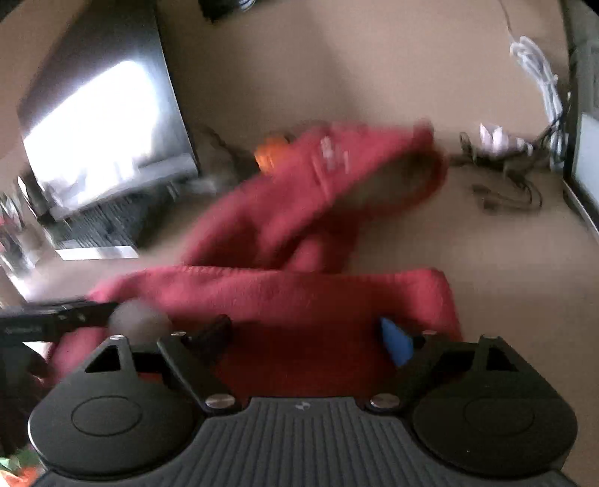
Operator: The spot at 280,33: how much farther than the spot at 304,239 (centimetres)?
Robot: 8.0
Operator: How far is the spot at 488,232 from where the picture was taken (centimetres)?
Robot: 23.5
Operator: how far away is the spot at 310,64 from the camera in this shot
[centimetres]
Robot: 34.2
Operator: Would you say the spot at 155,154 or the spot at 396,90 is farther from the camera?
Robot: spot at 155,154
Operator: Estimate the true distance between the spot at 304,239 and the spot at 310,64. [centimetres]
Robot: 27.8
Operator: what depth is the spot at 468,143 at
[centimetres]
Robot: 30.6
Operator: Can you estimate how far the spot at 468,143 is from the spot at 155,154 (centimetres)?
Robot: 46.4
